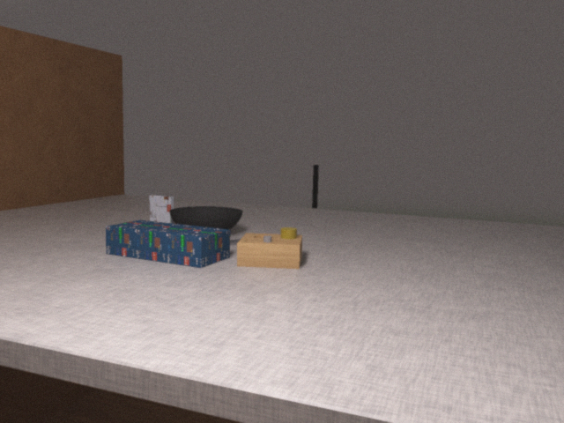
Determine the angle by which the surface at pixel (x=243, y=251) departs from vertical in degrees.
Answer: around 0 deg
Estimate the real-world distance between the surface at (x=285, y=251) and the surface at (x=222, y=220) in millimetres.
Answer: around 234 mm
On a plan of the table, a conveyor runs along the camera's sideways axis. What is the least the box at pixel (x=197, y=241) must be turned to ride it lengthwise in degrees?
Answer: around 26 deg
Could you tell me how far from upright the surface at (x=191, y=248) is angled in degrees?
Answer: around 0 deg
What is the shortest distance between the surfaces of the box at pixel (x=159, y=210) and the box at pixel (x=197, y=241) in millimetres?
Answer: around 142 mm
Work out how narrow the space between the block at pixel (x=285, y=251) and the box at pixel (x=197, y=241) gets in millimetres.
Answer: around 21 mm
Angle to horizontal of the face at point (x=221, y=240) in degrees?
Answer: around 90 deg
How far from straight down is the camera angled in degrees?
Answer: around 82 deg
